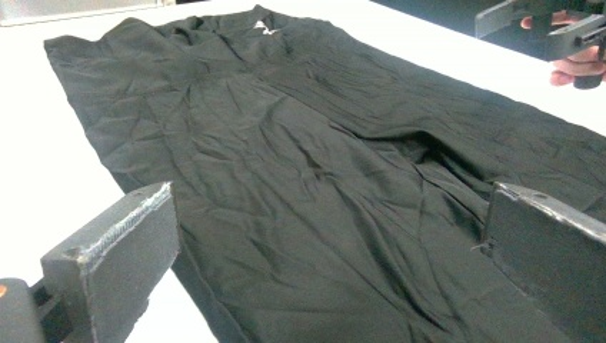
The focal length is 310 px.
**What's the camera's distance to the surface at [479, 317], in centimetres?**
Approximately 16 centimetres.

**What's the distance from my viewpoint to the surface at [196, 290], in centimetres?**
Approximately 15 centimetres.

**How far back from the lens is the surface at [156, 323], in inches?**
Approximately 5 inches.

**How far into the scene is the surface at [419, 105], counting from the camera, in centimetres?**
Approximately 31 centimetres.

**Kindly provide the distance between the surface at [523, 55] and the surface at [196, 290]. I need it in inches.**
Approximately 23 inches.

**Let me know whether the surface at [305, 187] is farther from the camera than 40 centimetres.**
No.

